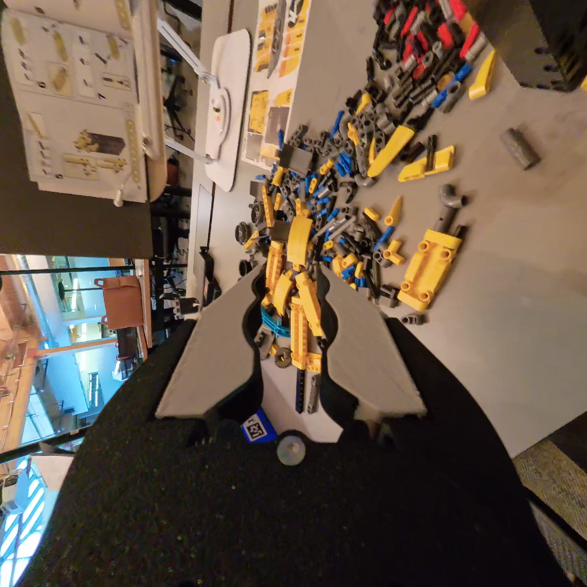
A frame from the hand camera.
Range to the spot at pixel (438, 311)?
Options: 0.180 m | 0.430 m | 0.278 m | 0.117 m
0.180 m
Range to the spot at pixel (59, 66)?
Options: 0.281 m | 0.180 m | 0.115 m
0.281 m
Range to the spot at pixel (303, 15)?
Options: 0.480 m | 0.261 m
0.261 m
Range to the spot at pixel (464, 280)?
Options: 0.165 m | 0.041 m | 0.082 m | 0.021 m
0.165 m
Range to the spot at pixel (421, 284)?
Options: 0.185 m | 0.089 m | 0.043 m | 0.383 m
0.185 m
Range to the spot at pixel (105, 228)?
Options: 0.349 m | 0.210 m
0.349 m
